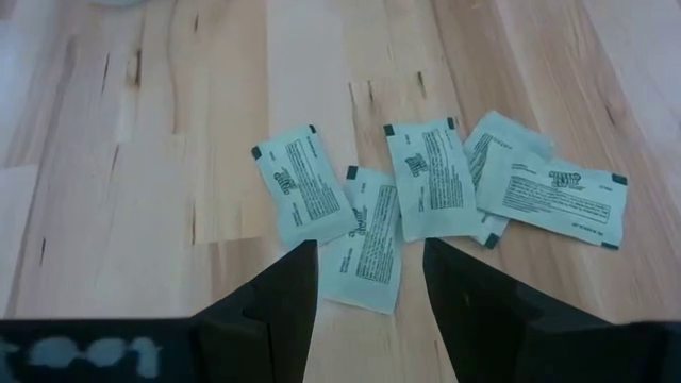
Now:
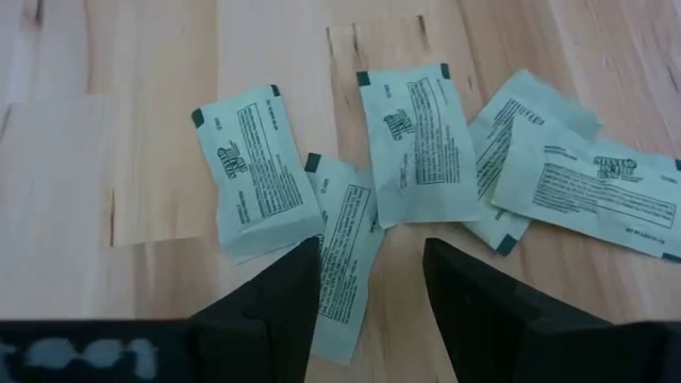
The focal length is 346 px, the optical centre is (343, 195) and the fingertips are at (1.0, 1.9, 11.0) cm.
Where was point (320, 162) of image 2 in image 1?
[358, 171]
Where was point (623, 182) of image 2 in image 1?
[570, 190]
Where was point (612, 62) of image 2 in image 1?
[564, 103]
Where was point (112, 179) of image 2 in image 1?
[193, 195]
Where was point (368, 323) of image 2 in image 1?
[404, 283]
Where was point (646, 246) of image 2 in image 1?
[589, 237]
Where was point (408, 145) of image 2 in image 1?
[424, 180]
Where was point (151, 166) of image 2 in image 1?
[222, 186]
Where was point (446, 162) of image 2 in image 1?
[452, 192]
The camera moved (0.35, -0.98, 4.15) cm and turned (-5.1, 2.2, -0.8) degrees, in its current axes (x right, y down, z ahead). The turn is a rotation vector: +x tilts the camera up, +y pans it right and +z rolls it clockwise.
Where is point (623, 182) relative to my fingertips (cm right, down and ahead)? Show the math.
Same point in image 1: (570, 190)
Lens distortion: small
Without the rotation = (570, 190) rotated by (5.1, -2.2, 0.8) degrees = (553, 163)
Parallax in x = 553 - 623 = -70 px
Pixels from centre = 553 - 343 = 210 px
Depth = (focal length * move right - pixels from centre * move ahead) / parallax = (346 * 0.35 - 210 * 4.15) / (-70) = (121.1 - 871.5) / (-70) = -750.4 / (-70) = 10.7 cm
Right of the camera = (x - centre x) * depth / focal length = (623 - 343) * 10.7 / 346 = 8.7 cm
Down from the camera = (y - centre y) * depth / focal length = (182 - 195) * 10.7 / 346 = -0.4 cm
Offset = (right, down, depth) - fingertips = (8.7, -0.4, 10.7) - (1.0, 1.9, 11.0) = (7.7, -2.3, -0.3) cm
Would closing now pinch that exact spot? no
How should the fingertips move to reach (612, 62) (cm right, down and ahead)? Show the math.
Same point in image 1: (564, 103)
Lens distortion: small
Without the rotation = (564, 103) rotated by (5.1, -2.2, 0.8) degrees = (553, 75)
Parallax in x = 553 - 612 = -59 px
Pixels from centre = 553 - 343 = 210 px
Depth = (focal length * move right - pixels from centre * move ahead) / parallax = (346 * 0.35 - 210 * 4.15) / (-59) = (121.1 - 871.5) / (-59) = -750.4 / (-59) = 12.7 cm
Right of the camera ~ 10.0 cm
Down from the camera ~ -5.0 cm
Offset = (right, down, depth) - fingertips = (10.0, -5.0, 12.7) - (1.0, 1.9, 11.0) = (9.0, -6.9, 1.7) cm
Would closing now pinch that exact spot? no
